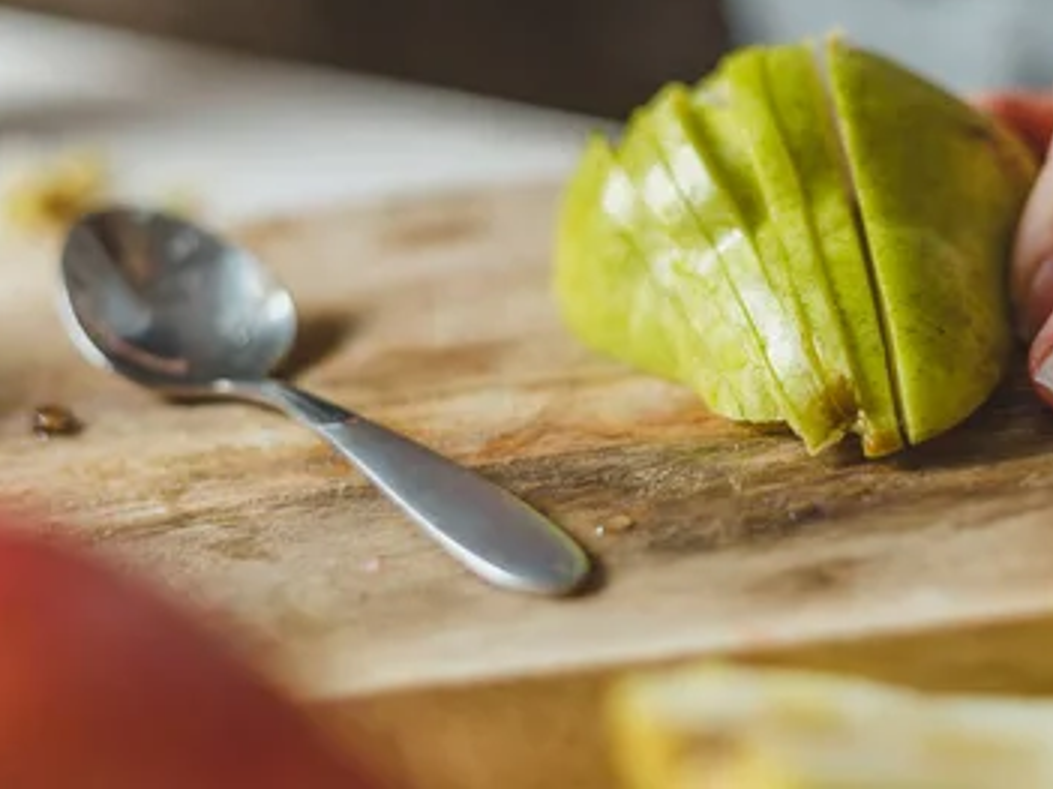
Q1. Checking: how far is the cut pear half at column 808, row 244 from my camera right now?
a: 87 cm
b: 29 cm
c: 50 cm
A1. c: 50 cm

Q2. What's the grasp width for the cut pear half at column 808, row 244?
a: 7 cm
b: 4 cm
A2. a: 7 cm

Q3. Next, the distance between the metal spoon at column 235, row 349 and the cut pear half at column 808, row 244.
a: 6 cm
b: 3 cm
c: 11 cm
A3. c: 11 cm

